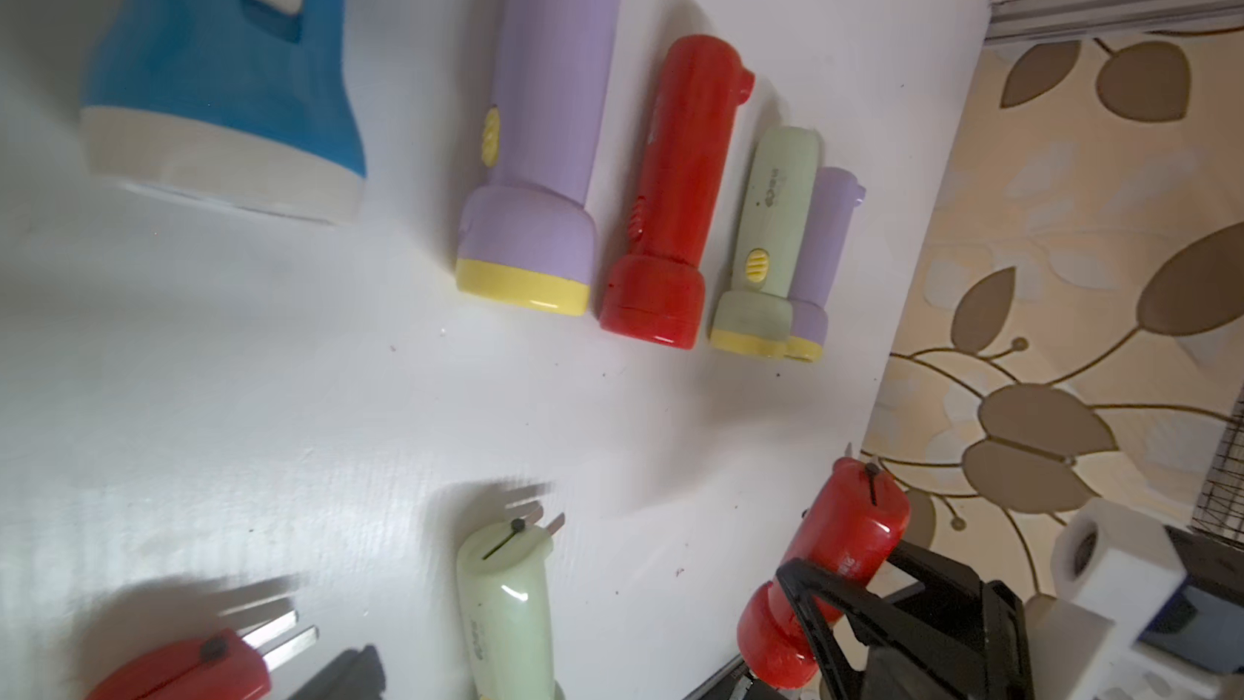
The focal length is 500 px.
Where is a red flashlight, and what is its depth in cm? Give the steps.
Location: (655, 296)
Edges: (640, 180), (717, 197)
Size in the image = sqrt((717 - 640)^2 + (197 - 180)^2) = 79 px
True size ≈ 3.5 cm
Depth = focal length * true size / size in the image = 500 * 3.5 / 79 = 22.2 cm
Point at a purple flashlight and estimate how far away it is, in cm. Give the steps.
Location: (527, 225)
Edges: (487, 117), (599, 133)
Size in the image = sqrt((599 - 487)^2 + (133 - 117)^2) = 113 px
True size ≈ 3.6 cm
Depth = focal length * true size / size in the image = 500 * 3.6 / 113 = 15.9 cm
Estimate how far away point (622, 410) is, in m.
0.269
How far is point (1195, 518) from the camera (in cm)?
50.0
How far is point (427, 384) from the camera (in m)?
0.181
